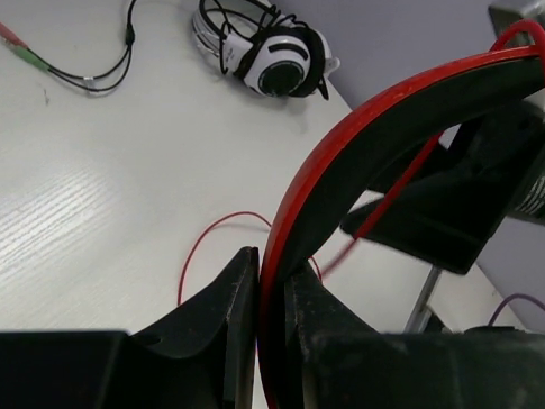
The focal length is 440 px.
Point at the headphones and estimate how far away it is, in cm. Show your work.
Position in the image: (281, 58)
Opposite edges: (195, 12), (325, 81)
Size in the image = √((325 − 195)² + (81 − 12)²) = 147 px
Physical size ≈ 20.1 cm
Distance = focal length × physical size / size in the image = 440 × 20.1 / 147 = 60.2 cm
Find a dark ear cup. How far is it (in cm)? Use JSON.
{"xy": [309, 36], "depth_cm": 61.5}
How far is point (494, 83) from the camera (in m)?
0.112
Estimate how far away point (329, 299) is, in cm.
9.7
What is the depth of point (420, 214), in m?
0.253
